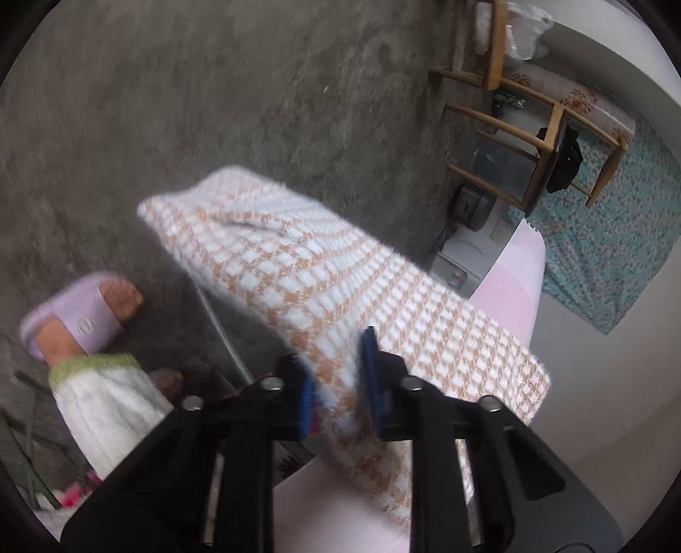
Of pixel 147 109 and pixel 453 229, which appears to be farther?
pixel 453 229

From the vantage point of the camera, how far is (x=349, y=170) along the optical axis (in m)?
0.590

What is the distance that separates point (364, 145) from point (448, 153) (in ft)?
1.845

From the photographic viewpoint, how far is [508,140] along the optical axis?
3.527 ft

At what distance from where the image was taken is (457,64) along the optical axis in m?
0.513

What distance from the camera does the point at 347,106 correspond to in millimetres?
472

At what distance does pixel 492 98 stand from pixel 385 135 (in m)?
0.965

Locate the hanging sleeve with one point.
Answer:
(297, 272)

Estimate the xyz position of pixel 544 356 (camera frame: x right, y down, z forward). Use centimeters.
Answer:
(160.4, 67.1, 153.9)

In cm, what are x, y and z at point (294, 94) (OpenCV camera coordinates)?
(-8.3, -31.0, 37.5)

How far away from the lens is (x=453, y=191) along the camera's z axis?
122.3 cm

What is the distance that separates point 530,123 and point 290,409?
1.581 meters

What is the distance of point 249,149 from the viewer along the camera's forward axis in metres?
0.378

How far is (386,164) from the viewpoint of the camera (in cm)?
68.4

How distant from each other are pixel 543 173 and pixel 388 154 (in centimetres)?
54.1

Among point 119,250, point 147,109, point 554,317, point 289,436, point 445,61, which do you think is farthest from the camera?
point 554,317

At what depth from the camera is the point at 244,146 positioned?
0.369m

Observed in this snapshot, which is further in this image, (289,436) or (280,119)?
(280,119)
